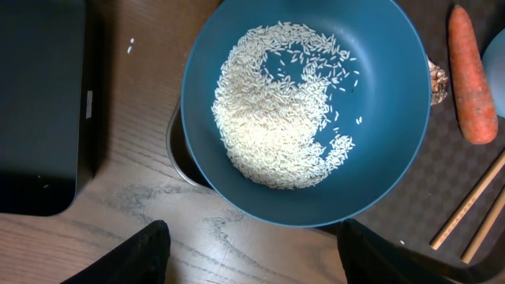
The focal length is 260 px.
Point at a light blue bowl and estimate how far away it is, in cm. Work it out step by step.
Position in the image: (371, 26)
Endpoints: (181, 113), (428, 113)
Apparent size = 428 - 181 = 247 px
Real size ≈ 19.8 cm
Distance = focal length * real size / apparent size = 260 * 19.8 / 247 = 20.8 cm
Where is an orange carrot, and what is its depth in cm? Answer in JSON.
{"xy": [472, 93], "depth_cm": 24.2}
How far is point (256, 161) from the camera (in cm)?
24.1
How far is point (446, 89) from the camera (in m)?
0.259
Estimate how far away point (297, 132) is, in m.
0.243
